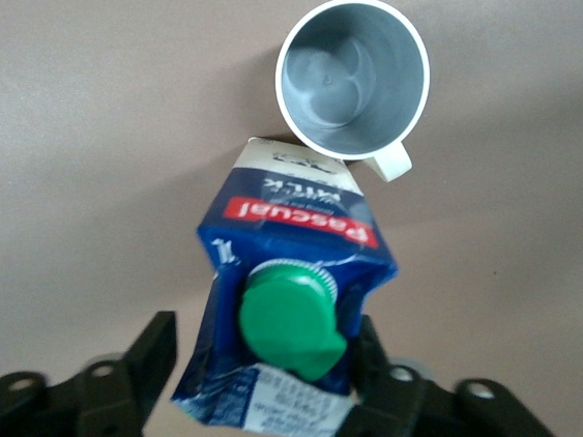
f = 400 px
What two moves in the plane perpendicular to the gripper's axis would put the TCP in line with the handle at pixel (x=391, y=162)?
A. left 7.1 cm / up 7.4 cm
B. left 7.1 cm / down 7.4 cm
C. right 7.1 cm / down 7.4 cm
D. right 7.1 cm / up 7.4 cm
D

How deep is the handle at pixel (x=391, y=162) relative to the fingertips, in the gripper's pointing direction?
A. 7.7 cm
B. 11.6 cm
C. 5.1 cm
A

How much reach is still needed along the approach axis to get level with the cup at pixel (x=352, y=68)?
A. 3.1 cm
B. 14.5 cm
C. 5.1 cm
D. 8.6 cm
B

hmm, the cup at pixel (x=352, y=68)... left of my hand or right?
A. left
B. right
B

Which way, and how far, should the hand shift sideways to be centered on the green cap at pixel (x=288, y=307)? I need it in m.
Right 0.011 m

